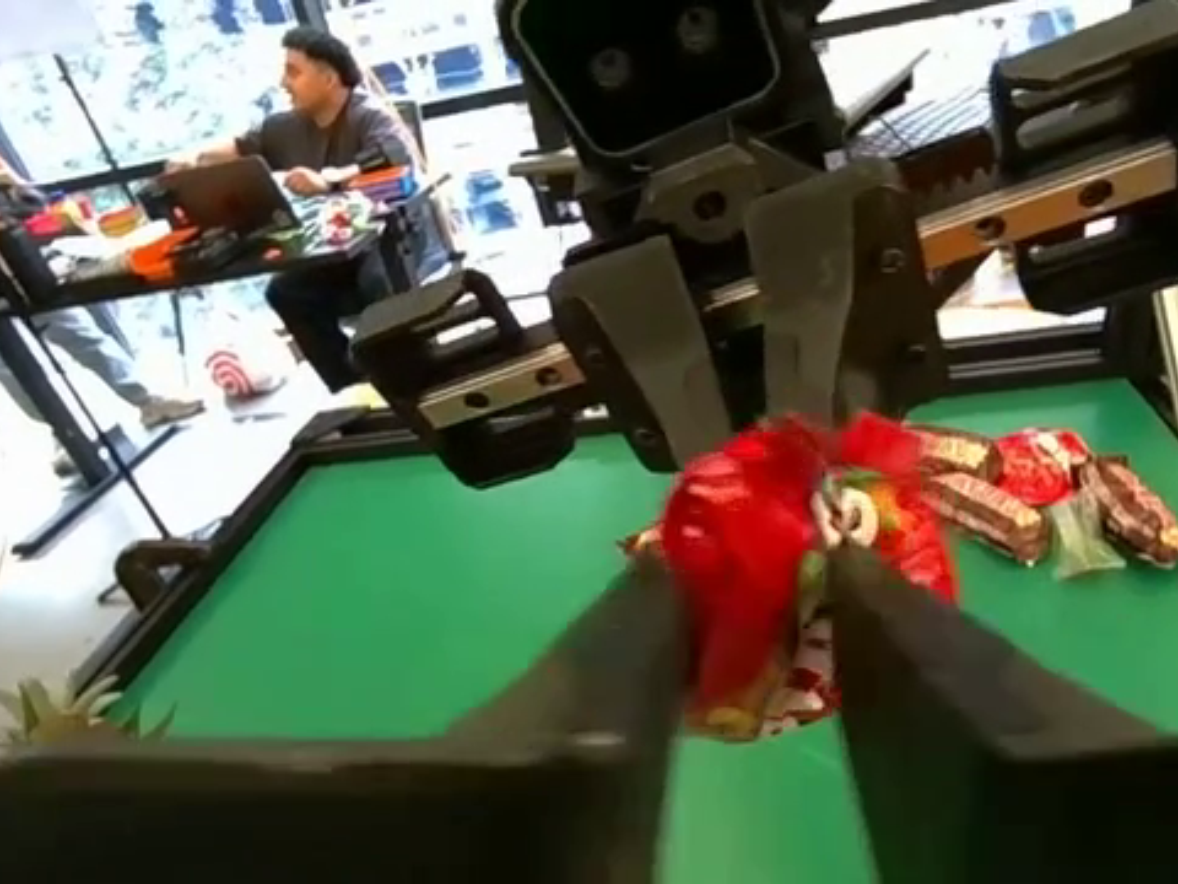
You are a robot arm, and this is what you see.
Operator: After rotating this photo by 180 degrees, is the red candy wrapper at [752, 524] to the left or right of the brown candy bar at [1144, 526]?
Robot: Right
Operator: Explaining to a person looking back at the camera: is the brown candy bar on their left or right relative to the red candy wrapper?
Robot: Left
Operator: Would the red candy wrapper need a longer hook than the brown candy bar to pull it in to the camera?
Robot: No
